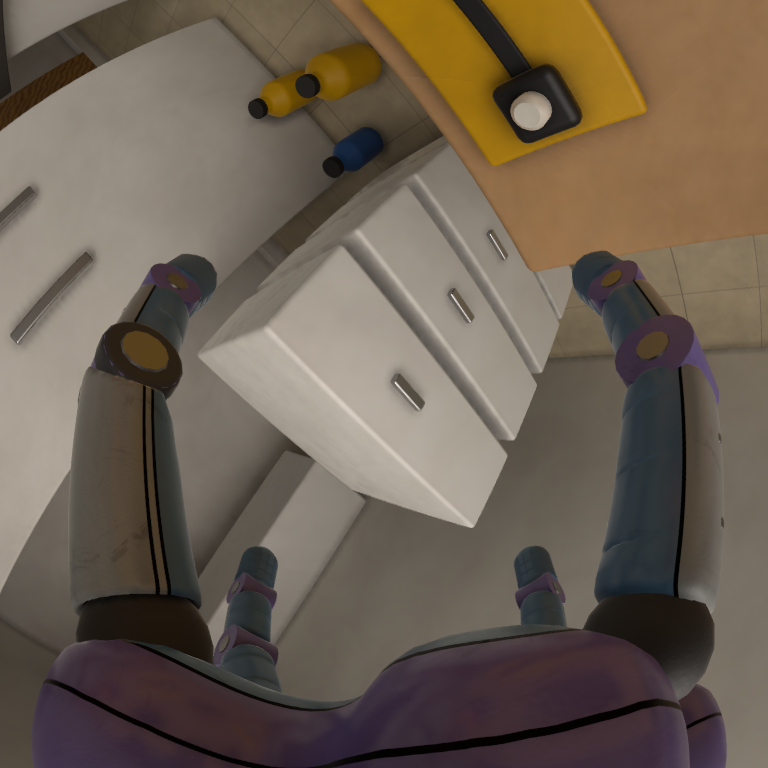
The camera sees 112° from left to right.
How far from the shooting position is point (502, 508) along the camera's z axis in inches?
53.50

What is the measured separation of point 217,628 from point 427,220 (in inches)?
67.85

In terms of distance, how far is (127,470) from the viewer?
56mm

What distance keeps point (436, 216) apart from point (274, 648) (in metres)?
0.89

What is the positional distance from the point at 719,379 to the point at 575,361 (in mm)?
669

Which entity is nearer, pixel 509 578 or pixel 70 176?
pixel 70 176

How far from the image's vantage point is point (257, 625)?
14.5cm

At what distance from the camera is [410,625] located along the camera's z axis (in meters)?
1.23

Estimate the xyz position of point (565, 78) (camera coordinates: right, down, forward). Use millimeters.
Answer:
(140, -235, 214)

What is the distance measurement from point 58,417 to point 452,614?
4.480 ft

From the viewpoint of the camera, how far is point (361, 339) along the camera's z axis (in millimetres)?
681

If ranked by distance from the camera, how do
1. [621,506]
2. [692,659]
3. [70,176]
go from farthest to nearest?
[70,176], [621,506], [692,659]

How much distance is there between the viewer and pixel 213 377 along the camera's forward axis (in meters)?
1.98

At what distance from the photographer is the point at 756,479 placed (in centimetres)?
76.0

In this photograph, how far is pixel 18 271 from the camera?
0.71m

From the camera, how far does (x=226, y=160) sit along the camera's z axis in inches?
43.15

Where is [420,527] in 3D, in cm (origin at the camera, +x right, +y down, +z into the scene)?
(15.1, 59.5, 154.4)

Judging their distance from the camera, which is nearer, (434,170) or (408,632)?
(434,170)

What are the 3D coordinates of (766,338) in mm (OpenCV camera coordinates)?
(1390, -165, 930)

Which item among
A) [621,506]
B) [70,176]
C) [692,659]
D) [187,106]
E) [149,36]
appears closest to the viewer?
[692,659]

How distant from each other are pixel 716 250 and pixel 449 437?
1059 millimetres

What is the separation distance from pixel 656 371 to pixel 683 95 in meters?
0.30

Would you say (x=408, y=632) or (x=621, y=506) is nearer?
(x=621, y=506)
